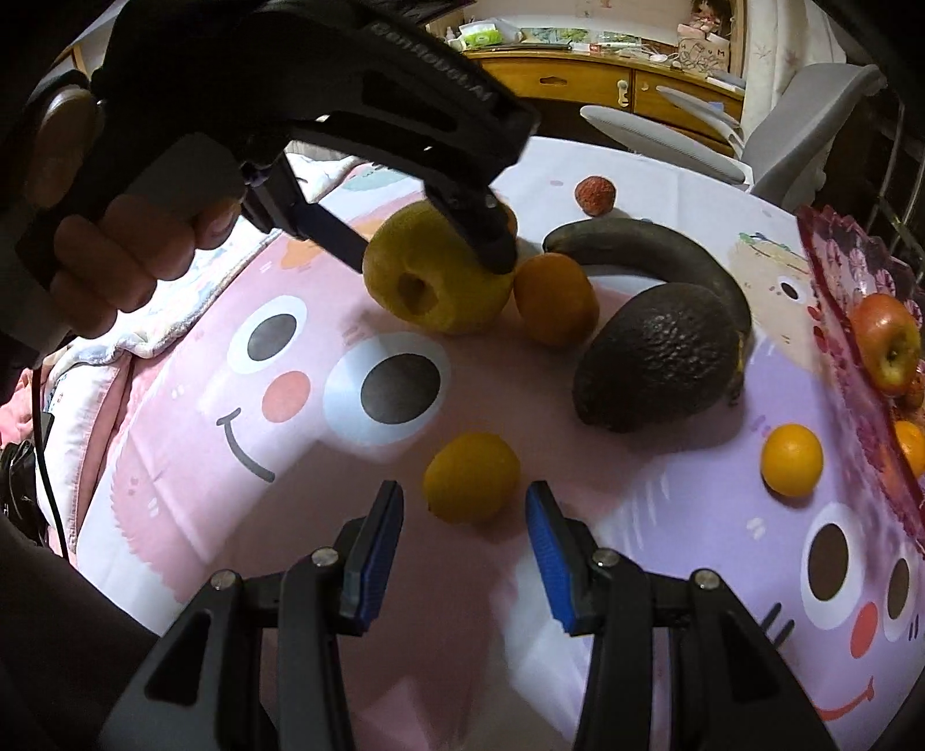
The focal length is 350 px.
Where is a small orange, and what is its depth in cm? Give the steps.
Position in the image: (472, 476)
Endpoints: (432, 513), (510, 447)
Apparent size = √((510 - 432)² + (513 - 447)²) = 102 px
Physical size ≈ 3.6 cm
Distance = focal length · physical size / apparent size = 350 · 3.6 / 102 = 12.4 cm
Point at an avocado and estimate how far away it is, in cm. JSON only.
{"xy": [656, 359], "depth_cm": 11.0}
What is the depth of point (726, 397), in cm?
14.1
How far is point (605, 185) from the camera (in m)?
0.20
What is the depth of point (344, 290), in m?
0.22
